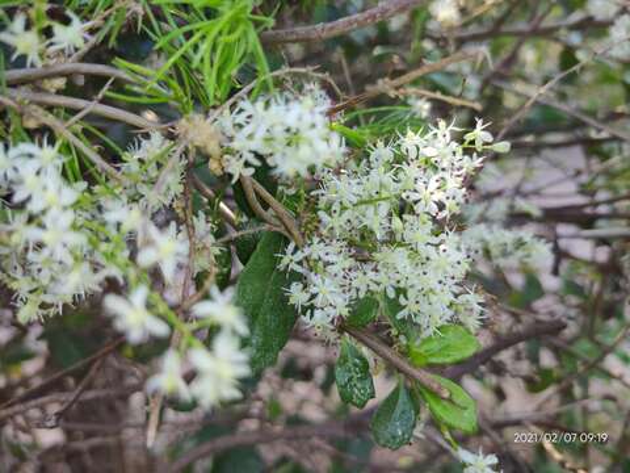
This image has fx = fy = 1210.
Question: What's the z-distance of the green leaf at (267, 301) from the camera? Tell me briefly.
Answer: In this image, the depth of the green leaf at (267, 301) is roughly 0.329 m.

Question: What's the z-distance of the glossy leaf at (444, 346) from the camera? Tell me briefly.
Answer: In this image, the depth of the glossy leaf at (444, 346) is roughly 0.324 m.

Question: What's the z-distance of the thin stem at (82, 107) from the camera? Tell me briefly.
Answer: In this image, the depth of the thin stem at (82, 107) is roughly 0.297 m.

